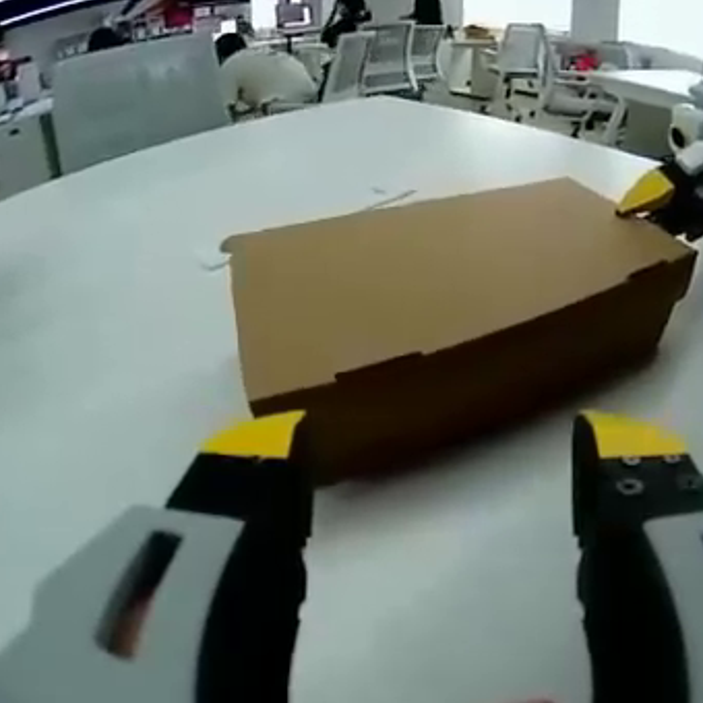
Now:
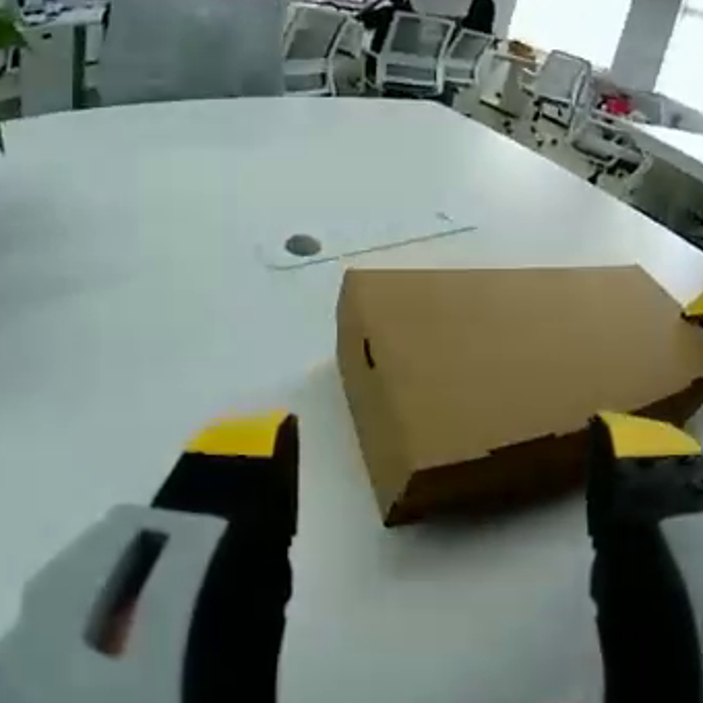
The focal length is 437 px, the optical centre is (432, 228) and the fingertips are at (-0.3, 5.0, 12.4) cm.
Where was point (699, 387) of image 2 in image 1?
[648, 284]
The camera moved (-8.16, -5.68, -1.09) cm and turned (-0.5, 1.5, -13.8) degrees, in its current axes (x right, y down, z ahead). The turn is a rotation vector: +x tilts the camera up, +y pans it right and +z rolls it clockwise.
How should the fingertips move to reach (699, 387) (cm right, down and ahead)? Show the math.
Same point in image 1: (648, 284)
Lens distortion: too large to triangulate
Depth ≈ 27.2 cm
Right of the camera ≈ 20.4 cm
Down from the camera ≈ 12.1 cm
From the fingertips = (right, down, depth) − fingertips = (20.4, 12.1, 27.2) − (-0.3, 5.0, 12.4) = (20.7, 7.1, 14.8) cm
Would closing now pinch that exact spot? no
